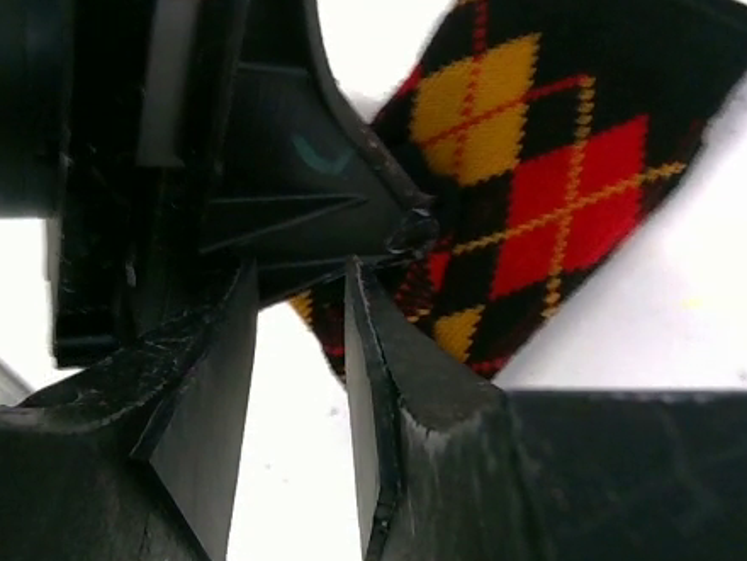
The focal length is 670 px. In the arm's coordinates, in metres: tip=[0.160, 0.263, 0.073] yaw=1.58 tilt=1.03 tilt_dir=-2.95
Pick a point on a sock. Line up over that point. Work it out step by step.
Sock: at (564, 133)
Going straight down, the gripper lands at: (320, 280)
Gap right in the picture ≈ 0.058 m
Gap up in the picture ≈ 0.039 m
Picture right, in the arm's axes = (cos(yaw), sin(yaw)) = (cos(1.58), sin(1.58)) = (-0.009, 1.000)
Picture up, in the arm's axes = (-sin(yaw), cos(yaw)) = (-1.000, -0.009)
Move = gap right × picture right + gap up × picture up = 0.058 × (-0.009, 1.000) + 0.039 × (-1.000, -0.009) = (-0.040, 0.058) m
New position = tip + move = (0.160, 0.263) + (-0.040, 0.058) = (0.120, 0.321) m
Distance to move = √((-0.040)² + 0.058²) = 0.070 m
Lined up already (within 0.02 m)? 0.070 ≥ 0.02, so no
